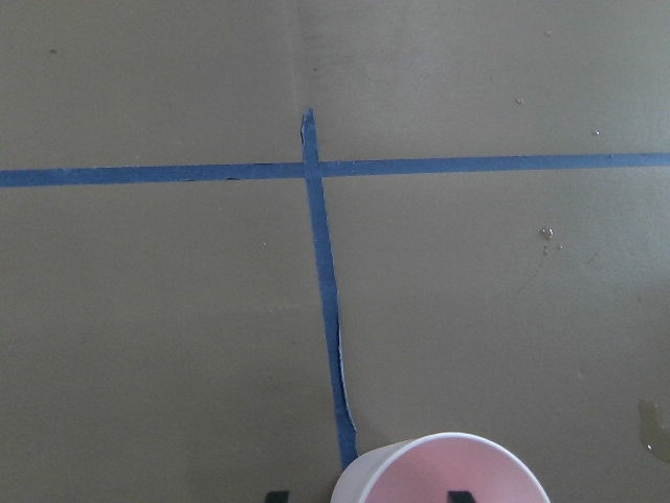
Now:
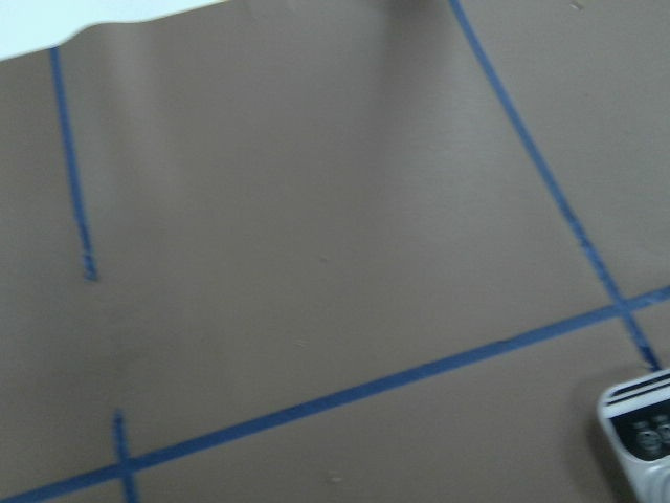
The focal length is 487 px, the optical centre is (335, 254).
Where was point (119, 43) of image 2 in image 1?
out of view
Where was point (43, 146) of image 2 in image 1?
out of view
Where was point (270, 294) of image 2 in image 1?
[494, 46]
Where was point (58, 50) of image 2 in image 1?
out of view
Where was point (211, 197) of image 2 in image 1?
out of view
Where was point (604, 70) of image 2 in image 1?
out of view
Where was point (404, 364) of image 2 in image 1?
[629, 148]
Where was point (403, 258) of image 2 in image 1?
[626, 53]
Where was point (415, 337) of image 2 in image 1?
[638, 127]
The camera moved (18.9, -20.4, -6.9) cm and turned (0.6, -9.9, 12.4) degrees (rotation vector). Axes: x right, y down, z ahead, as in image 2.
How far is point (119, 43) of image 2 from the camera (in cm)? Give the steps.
In image 1: out of view, so can't triangulate
Depth by eye ≈ 48.1 cm
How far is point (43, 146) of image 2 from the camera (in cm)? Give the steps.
In image 1: out of view, so can't triangulate
Depth by eye ≈ 44.8 cm
